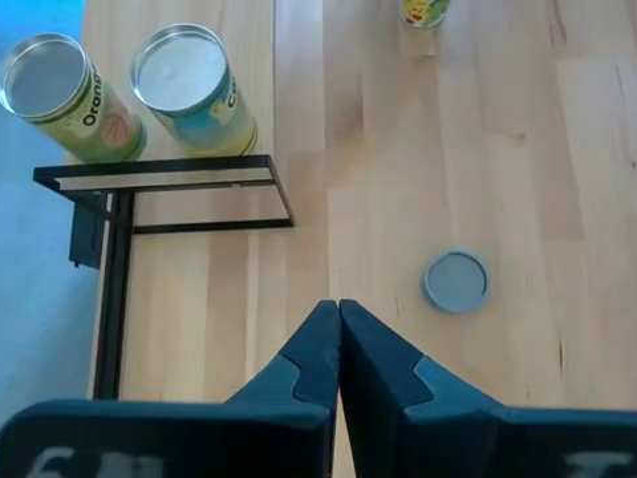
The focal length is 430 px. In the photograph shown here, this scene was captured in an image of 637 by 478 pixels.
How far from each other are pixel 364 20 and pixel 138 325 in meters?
0.484

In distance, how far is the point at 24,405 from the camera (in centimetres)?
128.5

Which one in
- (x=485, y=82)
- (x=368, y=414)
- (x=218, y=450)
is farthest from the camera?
(x=485, y=82)

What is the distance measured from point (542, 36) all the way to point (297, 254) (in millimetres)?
410

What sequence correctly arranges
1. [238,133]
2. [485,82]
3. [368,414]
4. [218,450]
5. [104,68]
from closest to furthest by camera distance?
[218,450] → [368,414] → [238,133] → [104,68] → [485,82]

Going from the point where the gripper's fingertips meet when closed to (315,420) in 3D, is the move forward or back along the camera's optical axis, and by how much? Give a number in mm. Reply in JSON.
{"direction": "back", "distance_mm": 75}

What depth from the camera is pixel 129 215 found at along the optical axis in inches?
20.29

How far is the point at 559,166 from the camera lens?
1.665ft

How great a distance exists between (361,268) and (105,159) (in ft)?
0.937

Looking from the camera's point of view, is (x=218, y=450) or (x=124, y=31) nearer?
(x=218, y=450)

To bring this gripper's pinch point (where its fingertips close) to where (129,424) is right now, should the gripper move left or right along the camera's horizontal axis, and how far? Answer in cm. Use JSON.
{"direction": "left", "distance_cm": 1.9}

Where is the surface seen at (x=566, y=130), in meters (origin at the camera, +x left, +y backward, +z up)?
(-0.289, -0.518, 0.127)

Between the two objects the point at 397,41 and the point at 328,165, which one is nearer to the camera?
the point at 328,165

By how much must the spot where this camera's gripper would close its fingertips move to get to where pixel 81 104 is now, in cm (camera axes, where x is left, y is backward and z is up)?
(17.3, -18.6, 11.6)

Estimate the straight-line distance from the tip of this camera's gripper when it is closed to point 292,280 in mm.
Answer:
385

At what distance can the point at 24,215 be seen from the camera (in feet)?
4.743

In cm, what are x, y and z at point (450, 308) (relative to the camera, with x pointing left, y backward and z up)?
(-13.5, -44.9, -7.2)

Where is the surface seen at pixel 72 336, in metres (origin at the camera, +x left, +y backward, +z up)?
(0.795, -1.332, -0.315)

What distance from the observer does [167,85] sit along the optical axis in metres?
0.290

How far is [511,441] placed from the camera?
0.036 metres

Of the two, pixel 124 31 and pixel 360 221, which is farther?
pixel 360 221

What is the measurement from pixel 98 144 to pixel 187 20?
16.8cm

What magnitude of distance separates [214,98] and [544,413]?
0.951ft

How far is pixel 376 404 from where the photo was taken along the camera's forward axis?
0.071 meters

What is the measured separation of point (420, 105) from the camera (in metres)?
0.538

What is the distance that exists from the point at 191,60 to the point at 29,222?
147.1cm

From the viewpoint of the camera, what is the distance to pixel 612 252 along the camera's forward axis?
480mm
